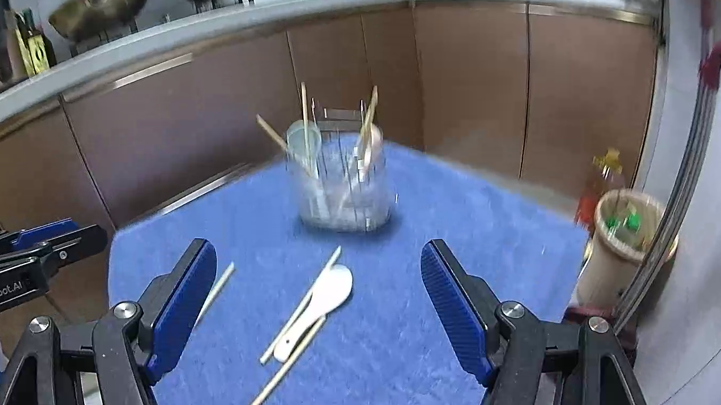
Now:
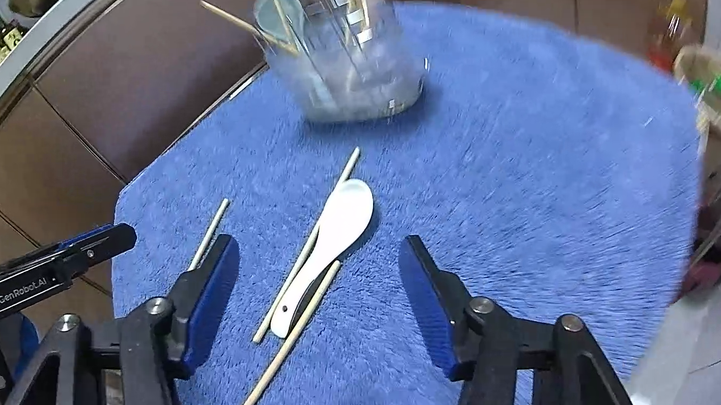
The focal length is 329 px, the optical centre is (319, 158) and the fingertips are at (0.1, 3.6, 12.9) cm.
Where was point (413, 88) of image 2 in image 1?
[383, 213]
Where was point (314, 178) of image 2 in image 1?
[306, 262]
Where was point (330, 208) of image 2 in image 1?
[320, 282]
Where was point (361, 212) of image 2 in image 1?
[344, 286]
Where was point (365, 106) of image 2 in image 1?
[350, 220]
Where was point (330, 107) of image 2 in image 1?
[323, 215]
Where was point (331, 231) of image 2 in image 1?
[320, 296]
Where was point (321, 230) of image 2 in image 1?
[313, 295]
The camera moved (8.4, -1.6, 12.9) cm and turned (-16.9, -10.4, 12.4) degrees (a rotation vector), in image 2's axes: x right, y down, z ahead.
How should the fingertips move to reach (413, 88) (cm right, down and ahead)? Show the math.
Match in image 1: (383, 213)
Lens distortion: small
With the camera's turn undone = (383, 213) rotated by (16.9, 10.4, -12.4) degrees = (448, 93)
Parallax in x = 448 − 413 = 35 px
Pixels from centre = 448 − 319 = 129 px
Depth = (focal length × move right − pixels from centre × move ahead) ÷ parallax = (329 × 8.4 − 129 × 12.9) ÷ 35 = (2763.6 − 1664.1) ÷ 35 = 1099.5 ÷ 35 = 31.4 cm
Right of the camera ≈ 9.4 cm
Down from the camera ≈ -7.0 cm
Offset = (right, down, depth) − fingertips = (9.4, -7.0, 31.4) − (0.1, 3.6, 12.9) = (9.3, -10.6, 18.5) cm
Is that point where the fingertips would close? no
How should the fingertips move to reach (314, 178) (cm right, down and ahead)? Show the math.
Match in image 1: (306, 262)
Lens distortion: small
With the camera's turn undone = (306, 262) rotated by (16.9, 10.4, -12.4) degrees = (377, 157)
Parallax in x = 377 − 314 = 63 px
Pixels from centre = 377 − 319 = 58 px
Depth = (focal length × move right − pixels from centre × move ahead) ÷ parallax = (329 × 8.4 − 58 × 12.9) ÷ 63 = (2763.6 − 748.2) ÷ 63 = 2015.4 ÷ 63 = 32.0 cm
Right of the camera = (x − centre x) × depth ÷ focal length = (314 − 319) × 32.0 ÷ 329 = -0.5 cm
Down from the camera = (y − centre y) × depth ÷ focal length = (178 − 158) × 32.0 ÷ 329 = 1.9 cm
Offset = (right, down, depth) − fingertips = (-0.5, 1.9, 32.0) − (0.1, 3.6, 12.9) = (-0.6, -1.7, 19.1) cm
Is that point where the fingertips would close? no
